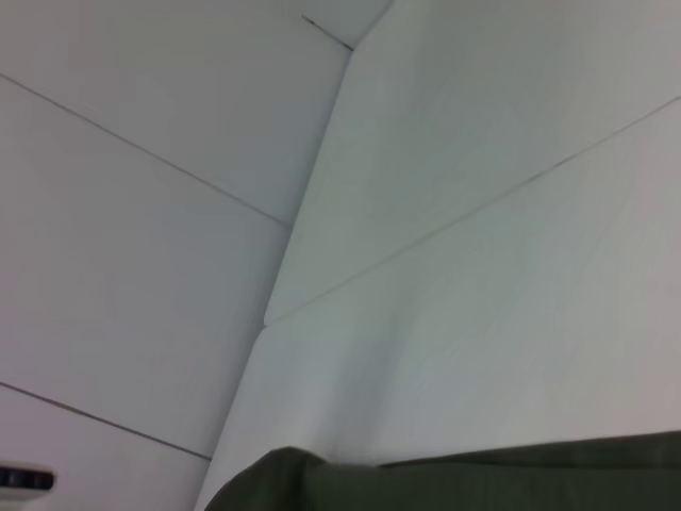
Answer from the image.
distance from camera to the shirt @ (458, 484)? 400 millimeters
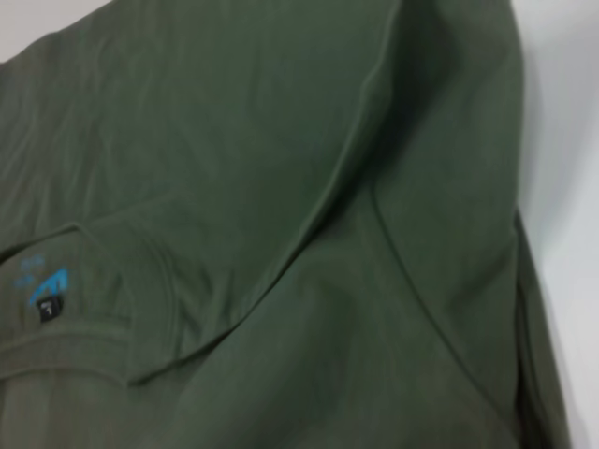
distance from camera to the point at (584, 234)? 214 millimeters
